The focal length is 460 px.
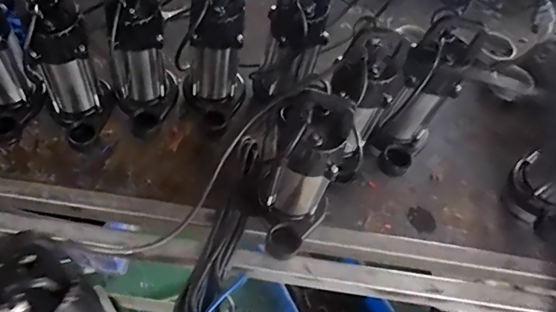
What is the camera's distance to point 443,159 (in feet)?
3.212

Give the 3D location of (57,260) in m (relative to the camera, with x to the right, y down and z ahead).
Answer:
(-0.183, 0.087, 0.362)

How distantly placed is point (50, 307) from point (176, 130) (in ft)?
1.829

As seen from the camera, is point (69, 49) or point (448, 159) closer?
point (69, 49)

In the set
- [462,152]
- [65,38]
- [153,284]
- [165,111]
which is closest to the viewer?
[65,38]

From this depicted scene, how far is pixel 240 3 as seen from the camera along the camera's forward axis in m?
0.735

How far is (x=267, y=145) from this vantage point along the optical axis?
0.836 m

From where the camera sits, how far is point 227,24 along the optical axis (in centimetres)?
72.2

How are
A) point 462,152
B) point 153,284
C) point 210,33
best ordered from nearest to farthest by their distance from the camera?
1. point 210,33
2. point 462,152
3. point 153,284

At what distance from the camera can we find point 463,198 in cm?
92.9

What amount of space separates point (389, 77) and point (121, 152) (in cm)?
49.4

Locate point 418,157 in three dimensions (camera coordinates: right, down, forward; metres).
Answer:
(0.292, 0.003, 0.997)

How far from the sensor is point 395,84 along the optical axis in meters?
0.798

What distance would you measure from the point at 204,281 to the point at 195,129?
305 millimetres

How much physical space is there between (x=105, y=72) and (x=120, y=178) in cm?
20.4

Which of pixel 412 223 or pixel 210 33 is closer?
pixel 210 33

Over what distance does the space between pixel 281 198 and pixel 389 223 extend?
9.81 inches

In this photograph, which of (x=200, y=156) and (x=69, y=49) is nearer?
(x=69, y=49)

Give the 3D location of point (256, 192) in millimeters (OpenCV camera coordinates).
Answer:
(-40, 65, 816)

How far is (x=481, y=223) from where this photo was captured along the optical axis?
2.967ft

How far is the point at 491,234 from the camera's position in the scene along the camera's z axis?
2.928ft

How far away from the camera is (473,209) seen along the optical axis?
3.001 feet

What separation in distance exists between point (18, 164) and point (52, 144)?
7.0 cm
